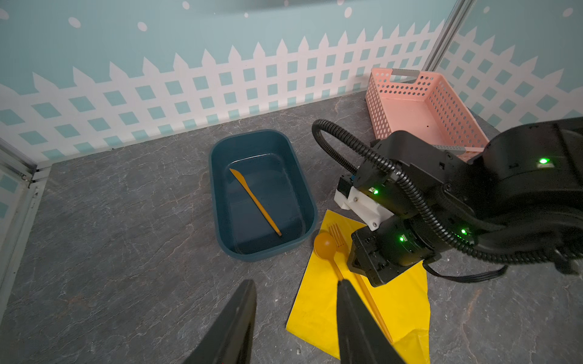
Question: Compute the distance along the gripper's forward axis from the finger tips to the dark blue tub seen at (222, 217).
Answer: 8.9 inches

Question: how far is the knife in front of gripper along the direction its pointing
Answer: 11.3 inches

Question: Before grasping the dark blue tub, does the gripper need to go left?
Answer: yes

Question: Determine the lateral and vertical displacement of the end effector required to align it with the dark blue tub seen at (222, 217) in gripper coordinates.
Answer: left 4.8 inches; down 5.2 inches

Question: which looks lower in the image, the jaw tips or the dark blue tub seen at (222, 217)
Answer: the jaw tips

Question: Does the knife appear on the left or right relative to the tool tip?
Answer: left

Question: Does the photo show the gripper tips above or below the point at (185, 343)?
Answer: above

